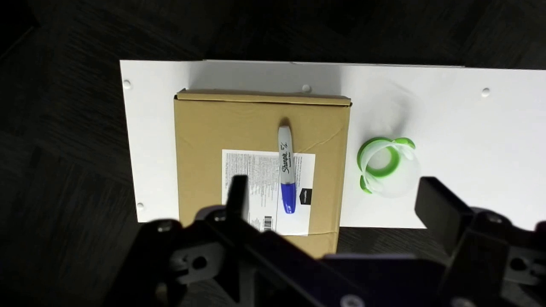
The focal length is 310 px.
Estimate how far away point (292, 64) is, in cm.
51.1
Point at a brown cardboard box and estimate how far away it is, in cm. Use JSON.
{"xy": [224, 120], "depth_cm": 44.8}
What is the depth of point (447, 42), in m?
1.084
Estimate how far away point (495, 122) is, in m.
0.540
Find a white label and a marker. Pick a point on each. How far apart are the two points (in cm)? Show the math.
White label: at (253, 163), depth ~ 46.7 cm
Marker: at (287, 176), depth ~ 45.8 cm
Difference in the image plane ~ 5.4 cm
Depth difference = 46.7 - 45.8 = 0.9 cm
Total distance = sqrt(difference in the image plane**2 + depth difference**2) = sqrt(5.4**2 + 0.9**2) = 5.5 cm
